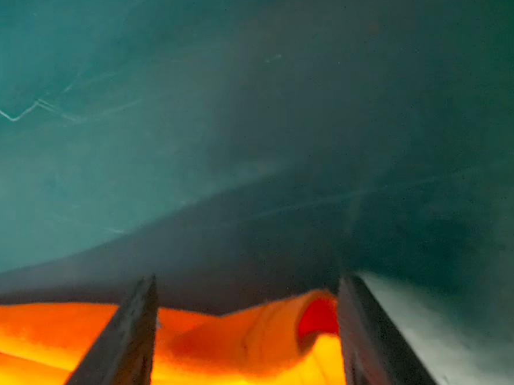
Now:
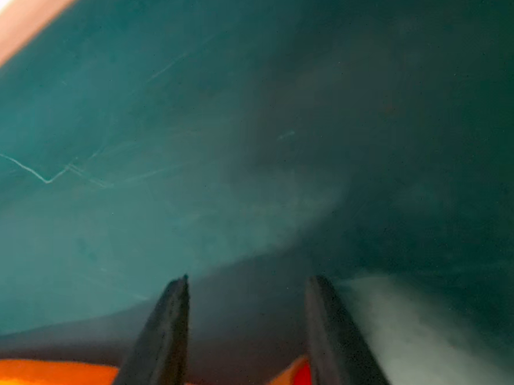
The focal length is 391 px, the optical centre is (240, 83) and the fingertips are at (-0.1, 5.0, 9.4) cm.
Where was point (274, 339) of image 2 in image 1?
[254, 258]
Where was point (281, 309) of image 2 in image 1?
[262, 231]
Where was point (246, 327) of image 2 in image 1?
[226, 251]
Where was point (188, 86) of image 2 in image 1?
[172, 13]
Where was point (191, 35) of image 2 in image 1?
out of view
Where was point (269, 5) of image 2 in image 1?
out of view
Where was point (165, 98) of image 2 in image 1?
[146, 26]
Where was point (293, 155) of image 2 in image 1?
[280, 78]
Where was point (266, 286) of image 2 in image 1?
[248, 210]
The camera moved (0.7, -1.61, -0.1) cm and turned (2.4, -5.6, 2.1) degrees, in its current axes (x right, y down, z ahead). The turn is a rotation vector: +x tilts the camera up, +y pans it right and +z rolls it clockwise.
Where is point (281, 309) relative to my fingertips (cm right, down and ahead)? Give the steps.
Same point in image 1: (262, 231)
Lens distortion: small
Without the rotation = (262, 231) rotated by (-2.4, 5.6, -2.1) degrees = (307, 250)
Disparity in y = 250 − 309 = -59 px
Pixels from centre = 250 − 83 = 167 px
Depth = (focal length × move down − pixels from centre × move ahead) / disparity = (391 × (-1.61) − 167 × (-0.1)) / (-59) = (-629.51 − (-16.7)) / (-59) = -612.81 / (-59) = 10.4 cm
Right of the camera ≈ 1.1 cm
Down from the camera ≈ 5.7 cm
Offset = (right, down, depth) − fingertips = (1.1, 5.7, 10.4) − (-0.1, 5.0, 9.4) = (1.2, 0.7, 1.0) cm
Between the fingers? maybe
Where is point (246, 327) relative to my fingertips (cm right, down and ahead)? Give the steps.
Same point in image 1: (226, 251)
Lens distortion: small
Without the rotation = (226, 251) rotated by (-2.4, 5.6, -2.1) degrees = (271, 271)
Disparity in y = 271 − 327 = -56 px
Pixels from centre = 271 − 83 = 188 px
Depth = (focal length × move down − pixels from centre × move ahead) / disparity = (391 × (-1.61) − 188 × (-0.1)) / (-56) = (-629.51 − (-18.8)) / (-56) = -610.71 / (-56) = 10.9 cm
Right of the camera ≈ 0.2 cm
Down from the camera ≈ 6.4 cm
Offset = (right, down, depth) − fingertips = (0.2, 6.4, 10.9) − (-0.1, 5.0, 9.4) = (0.3, 1.4, 1.5) cm
Between the fingers? no
